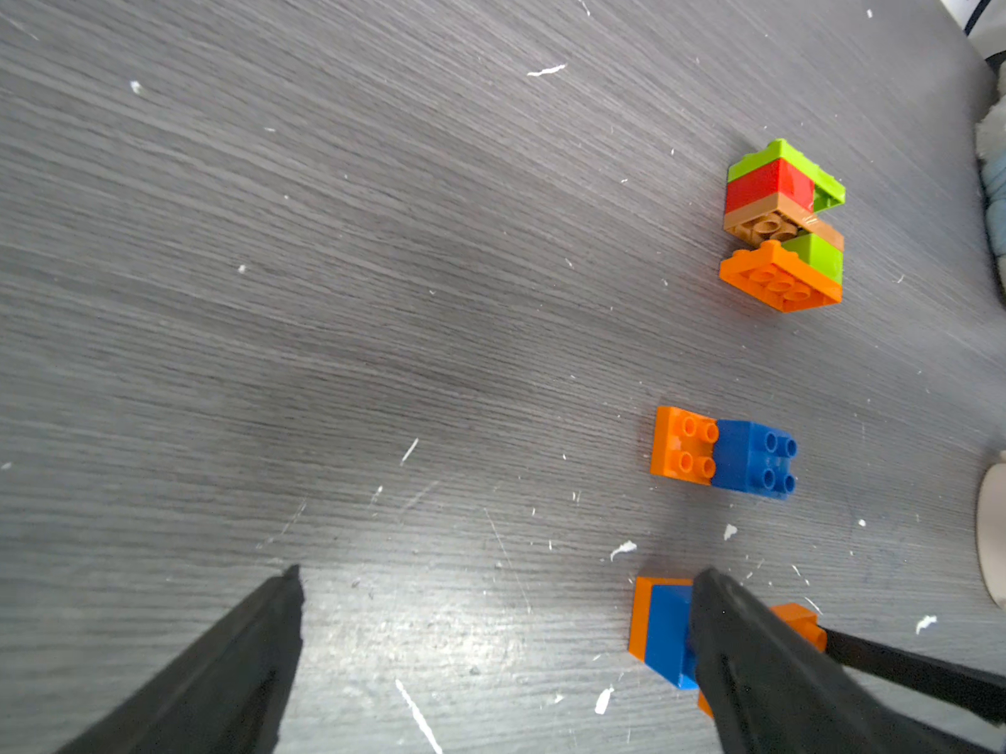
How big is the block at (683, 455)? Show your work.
True span ≈ 3.0 cm
Edge pixels: (681, 479), (689, 412)
Apparent span = √((689 - 681)² + (479 - 412)²) = 67 px
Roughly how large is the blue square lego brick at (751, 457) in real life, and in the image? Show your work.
True span ≈ 3.7 cm
Edge pixels: (713, 450), (789, 465)
Apparent span = √((789 - 713)² + (465 - 450)²) = 77 px
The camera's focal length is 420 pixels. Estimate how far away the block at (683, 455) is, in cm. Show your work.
Distance from the camera = focal length · true span / apparent span = 420 · 3.0 / 67 = 18.8 cm
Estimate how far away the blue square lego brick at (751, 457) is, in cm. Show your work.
Distance from the camera = focal length · true span / apparent span = 420 · 3.7 / 77 = 20.2 cm
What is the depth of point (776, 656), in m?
0.069
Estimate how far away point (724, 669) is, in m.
0.084
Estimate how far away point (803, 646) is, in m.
0.070
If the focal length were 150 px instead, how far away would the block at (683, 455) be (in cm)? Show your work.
Distance from the camera = focal length · true span / apparent span = 150 · 3.0 / 67 = 6.7 cm
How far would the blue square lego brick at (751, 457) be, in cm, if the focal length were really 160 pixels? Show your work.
Distance from the camera = focal length · true span / apparent span = 160 · 3.7 / 77 = 7.7 cm
